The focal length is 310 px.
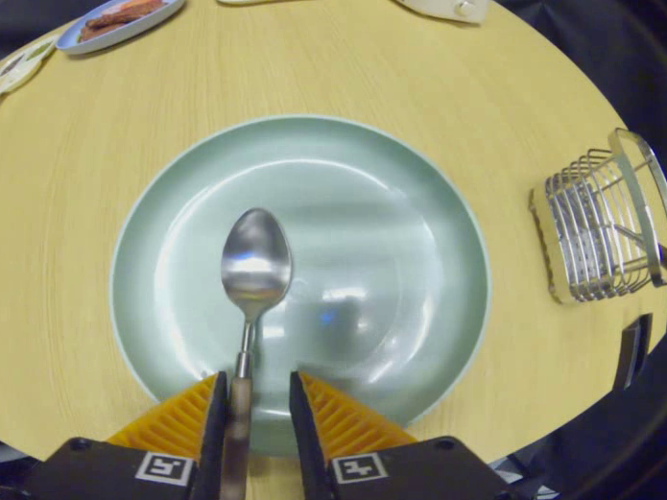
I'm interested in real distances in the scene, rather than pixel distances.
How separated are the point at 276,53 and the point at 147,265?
0.237 metres

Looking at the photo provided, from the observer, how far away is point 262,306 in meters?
0.150

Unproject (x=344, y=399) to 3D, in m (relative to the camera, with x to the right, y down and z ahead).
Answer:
(0.008, 0.072, 0.116)

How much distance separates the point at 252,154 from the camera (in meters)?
0.169

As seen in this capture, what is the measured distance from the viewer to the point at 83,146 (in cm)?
17.6

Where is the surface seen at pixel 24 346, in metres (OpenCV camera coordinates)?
(-0.215, 0.086, 0.125)

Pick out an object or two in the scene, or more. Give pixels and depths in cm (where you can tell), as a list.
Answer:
- wire cutlery holder [589,227]
- round wooden table [24,209]: 15.3 cm
- pale green plate [388,180]: 17.9 cm
- metal spoon [254,262]: 15.2 cm
- small packet [17,69]

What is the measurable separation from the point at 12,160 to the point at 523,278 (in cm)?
45.6

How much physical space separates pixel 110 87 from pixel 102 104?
28 mm

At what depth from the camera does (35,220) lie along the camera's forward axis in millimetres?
153

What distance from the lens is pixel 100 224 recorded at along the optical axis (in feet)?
0.523

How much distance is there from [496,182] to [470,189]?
0.028m

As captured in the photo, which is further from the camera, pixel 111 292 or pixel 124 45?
pixel 124 45

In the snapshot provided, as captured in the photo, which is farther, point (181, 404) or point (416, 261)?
point (416, 261)

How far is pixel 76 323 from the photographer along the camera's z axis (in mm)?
139

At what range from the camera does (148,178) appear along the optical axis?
172mm

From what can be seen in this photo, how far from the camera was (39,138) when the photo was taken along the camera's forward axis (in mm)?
175

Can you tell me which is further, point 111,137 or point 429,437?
point 111,137
